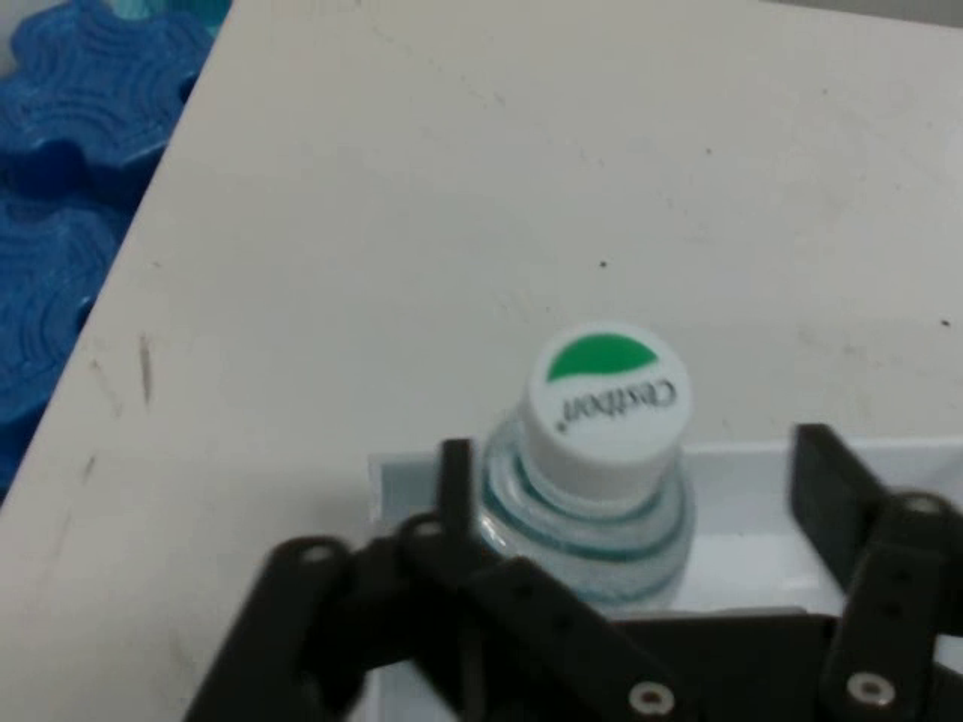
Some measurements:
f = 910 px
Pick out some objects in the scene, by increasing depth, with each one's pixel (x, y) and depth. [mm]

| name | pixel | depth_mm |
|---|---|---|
| clear plastic water bottle | [586, 480] | 167 |
| white plastic tray | [748, 551] | 347 |
| blue plastic object | [54, 260] | 445 |
| blue plastic object | [94, 100] | 501 |

